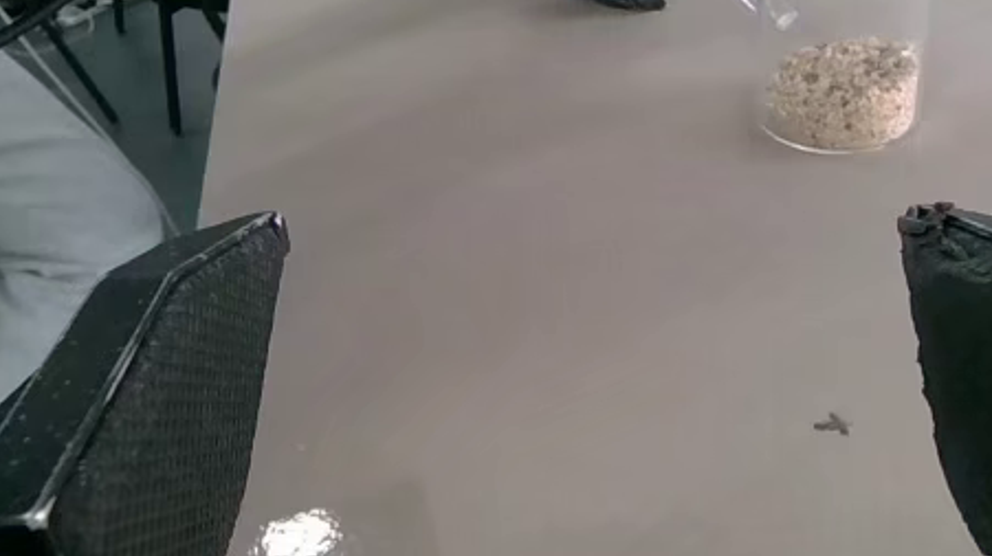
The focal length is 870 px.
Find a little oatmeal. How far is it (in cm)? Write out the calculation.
Position in the image: (843, 93)
Edges: (764, 94), (916, 94)
Span in pixels = 916 - 764 = 152 px
True span ≈ 5.3 cm
Distance = focal length × true span / span in pixels = 870 × 5.3 / 152 = 30.3 cm
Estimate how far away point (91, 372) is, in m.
0.063
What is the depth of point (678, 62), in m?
0.391
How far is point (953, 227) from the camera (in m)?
0.090
